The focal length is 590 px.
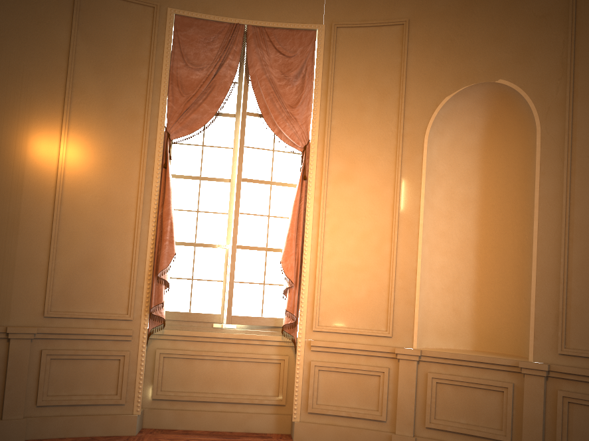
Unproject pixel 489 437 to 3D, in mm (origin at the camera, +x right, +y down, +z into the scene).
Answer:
(1512, 1687, 4458)

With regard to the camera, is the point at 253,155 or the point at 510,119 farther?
the point at 253,155

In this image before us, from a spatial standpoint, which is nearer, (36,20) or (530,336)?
(530,336)

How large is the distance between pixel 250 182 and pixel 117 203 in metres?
1.19

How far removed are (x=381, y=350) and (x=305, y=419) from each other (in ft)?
2.99

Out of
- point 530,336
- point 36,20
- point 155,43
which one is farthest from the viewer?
point 155,43

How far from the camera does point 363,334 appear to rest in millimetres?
5053

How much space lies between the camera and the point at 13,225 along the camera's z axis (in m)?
4.72

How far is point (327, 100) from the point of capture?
541cm

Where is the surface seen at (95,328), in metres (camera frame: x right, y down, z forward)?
(-1.66, 0.91, 4.95)

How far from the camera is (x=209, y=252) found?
5.46 metres

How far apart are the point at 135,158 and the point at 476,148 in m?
3.03

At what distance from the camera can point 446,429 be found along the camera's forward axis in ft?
15.2

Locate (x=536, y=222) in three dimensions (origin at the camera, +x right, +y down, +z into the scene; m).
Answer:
(1.87, 0.02, 4.50)

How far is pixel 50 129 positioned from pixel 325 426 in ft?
11.1

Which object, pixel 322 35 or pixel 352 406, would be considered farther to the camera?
pixel 322 35

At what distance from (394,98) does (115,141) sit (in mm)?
2461

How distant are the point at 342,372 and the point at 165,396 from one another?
1613 mm

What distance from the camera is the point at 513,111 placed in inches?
199

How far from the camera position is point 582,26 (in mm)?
4489

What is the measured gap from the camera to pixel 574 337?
165 inches

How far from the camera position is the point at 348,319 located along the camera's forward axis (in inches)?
201

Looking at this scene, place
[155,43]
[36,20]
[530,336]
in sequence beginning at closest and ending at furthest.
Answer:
1. [530,336]
2. [36,20]
3. [155,43]
